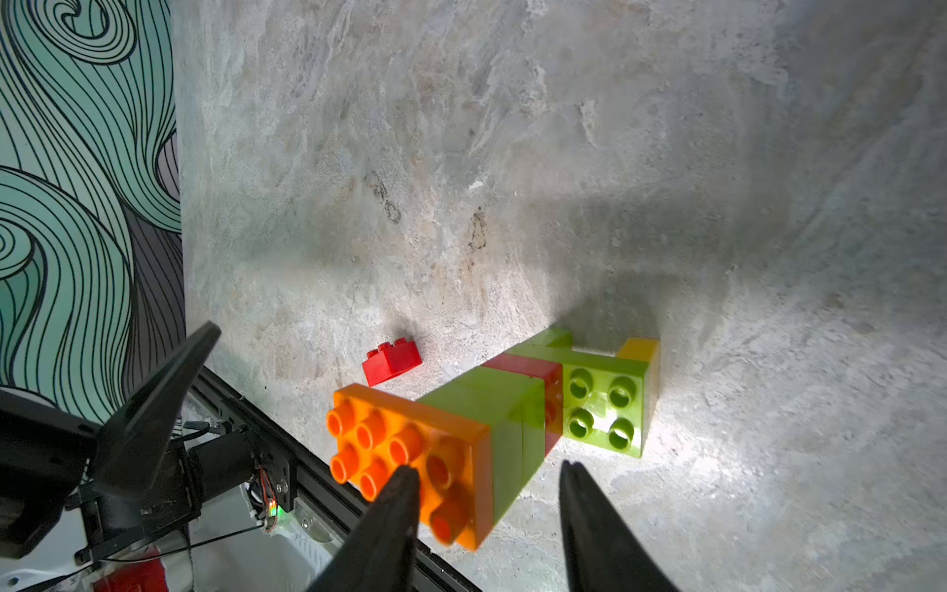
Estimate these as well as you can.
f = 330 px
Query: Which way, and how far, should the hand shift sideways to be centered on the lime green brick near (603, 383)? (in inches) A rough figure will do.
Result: right by 2 inches
